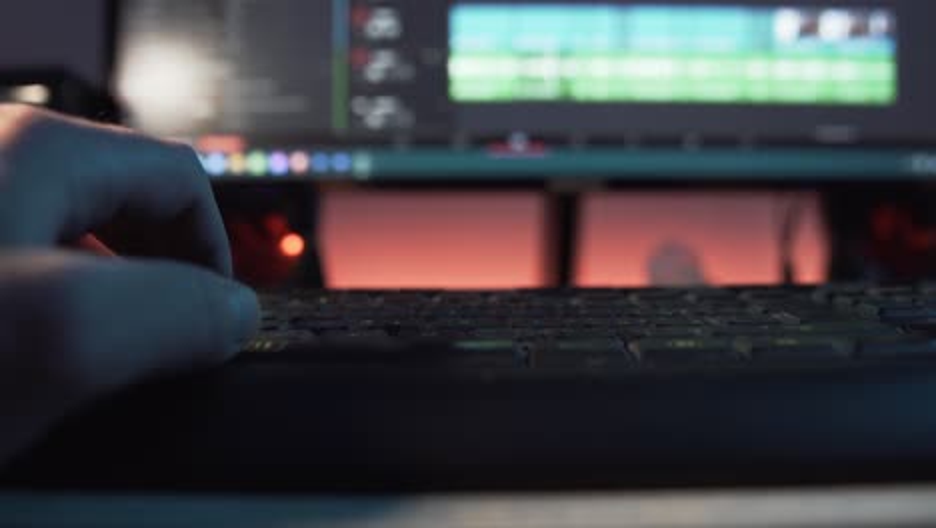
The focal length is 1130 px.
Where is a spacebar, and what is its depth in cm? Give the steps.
Position in the image: (383, 353)
Edges: (247, 351), (517, 359)
Span in the image = √((517 - 247)² + (359 - 351)²) = 270 px
Real span ≈ 5.6 cm
Distance = focal length × real span / span in the image = 1130 × 5.6 / 270 = 23.4 cm
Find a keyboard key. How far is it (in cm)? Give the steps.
Position in the image: (685, 351)
Edges: (629, 347), (739, 351)
Span in the image = √((739 - 629)² + (351 - 347)²) = 110 px
Real span ≈ 2.2 cm
Distance = focal length × real span / span in the image = 1130 × 2.2 / 110 = 22.6 cm
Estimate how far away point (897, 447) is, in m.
0.198
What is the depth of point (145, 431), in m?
0.198
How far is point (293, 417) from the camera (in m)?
0.202
